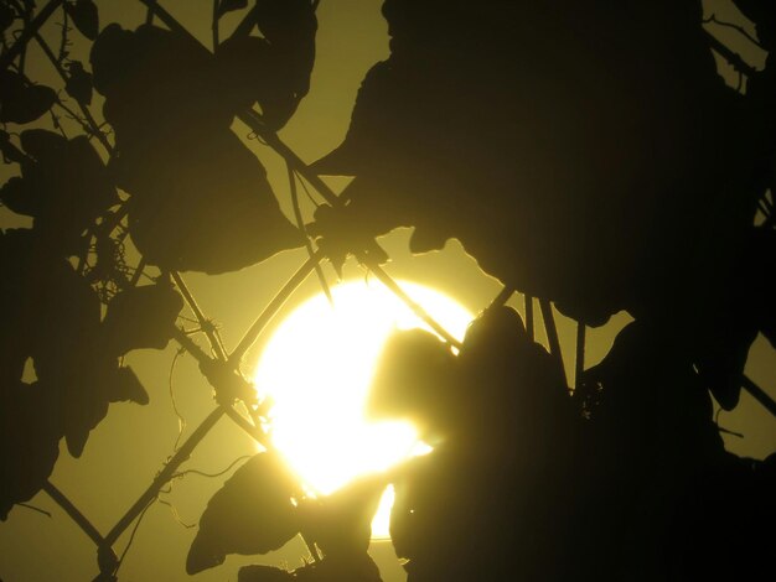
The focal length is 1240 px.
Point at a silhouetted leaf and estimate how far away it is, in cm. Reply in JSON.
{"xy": [184, 157], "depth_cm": 36.9}
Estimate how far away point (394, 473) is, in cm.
33.1
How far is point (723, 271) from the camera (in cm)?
32.2
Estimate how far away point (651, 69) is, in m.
0.326
